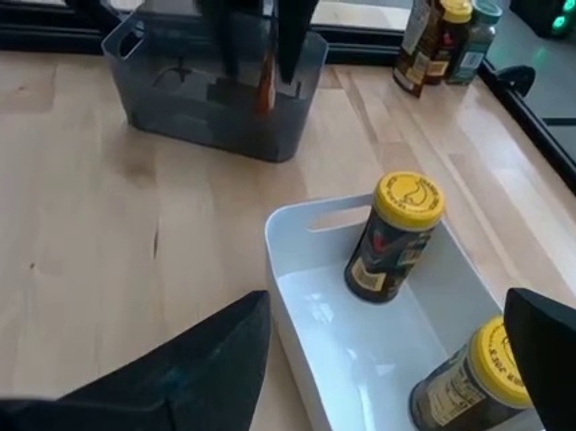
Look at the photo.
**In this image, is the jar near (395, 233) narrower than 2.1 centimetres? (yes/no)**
no

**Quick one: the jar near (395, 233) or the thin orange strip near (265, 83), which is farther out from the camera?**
the thin orange strip

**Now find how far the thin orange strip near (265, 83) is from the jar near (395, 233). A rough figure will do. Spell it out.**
twenty-one centimetres

